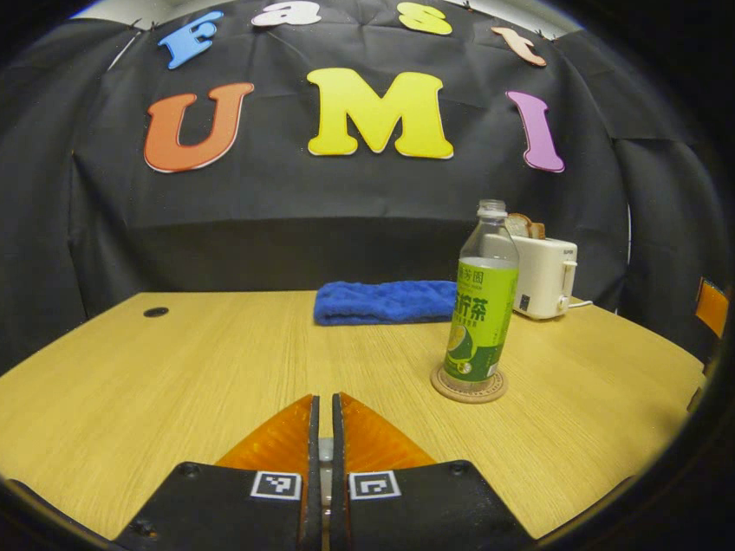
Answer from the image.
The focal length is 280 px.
**How much farther than the pale wood worktop at [185, 376] is point [373, 288] from the camera in centimetres?**
~28.2 cm.

**How much farther than the coaster at [469, 397] is point [267, 353] from the camera in centimetres?**
~8.0 cm.

**How much farther than point [278, 427] is point [354, 85] from the camera in centimetres?**
~43.4 cm.

**How much farther than point [306, 474] is point [345, 293] from the camera in centimetres?**
~40.8 cm.

**Estimate depth: point [100, 354]. I need it in centimetres.**
~23.1 cm.

**I want to know how far point [267, 353] is from the pale wood worktop at [185, 376]. I need it in centimetres.**
~11.0 cm.

**Could you tell me how far apart point [354, 85] and the coaster at [469, 397] really are in centimetres?**
~73.7 cm.

